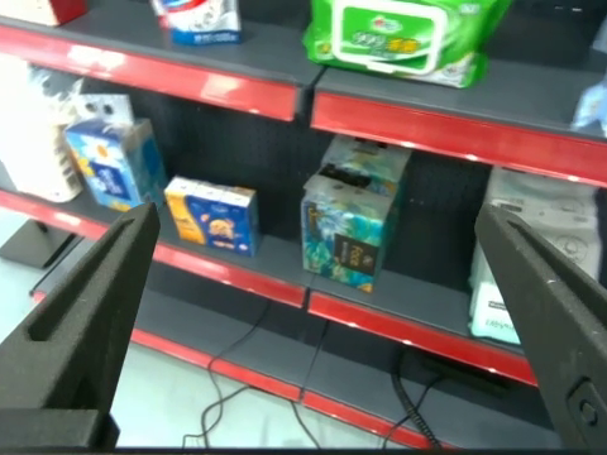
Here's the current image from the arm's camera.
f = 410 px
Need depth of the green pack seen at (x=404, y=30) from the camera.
Its depth is about 42.5 cm.
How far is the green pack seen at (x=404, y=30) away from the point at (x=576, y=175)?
Best guess: 22.0 cm.
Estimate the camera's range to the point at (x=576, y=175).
It's roughly 40.9 cm from the lens.
